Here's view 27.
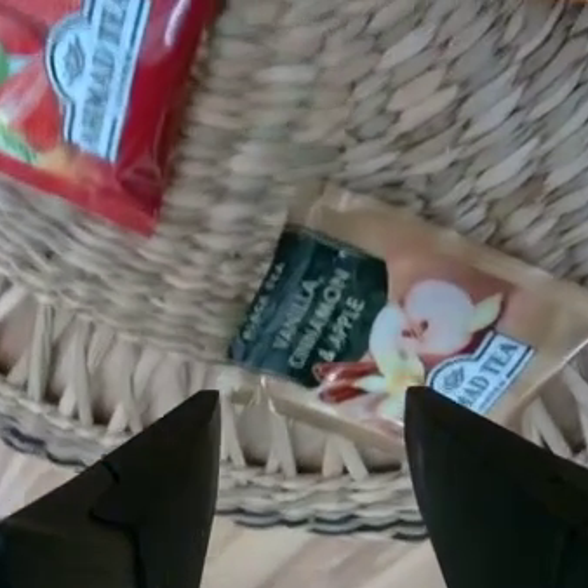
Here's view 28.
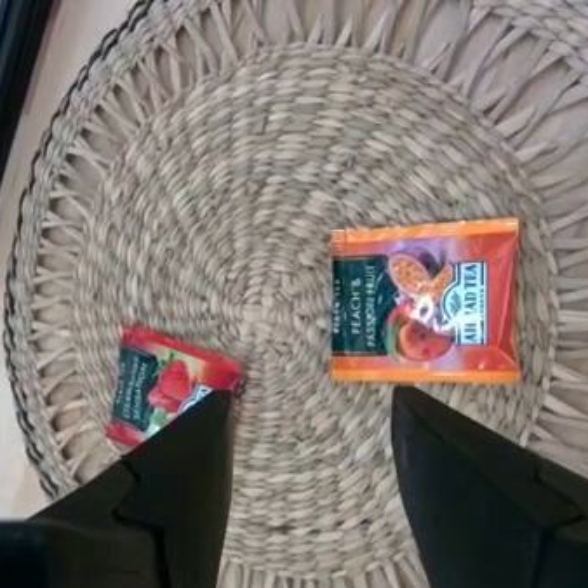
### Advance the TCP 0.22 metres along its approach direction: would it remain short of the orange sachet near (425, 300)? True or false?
False.

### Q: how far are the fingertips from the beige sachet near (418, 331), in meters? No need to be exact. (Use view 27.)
0.04

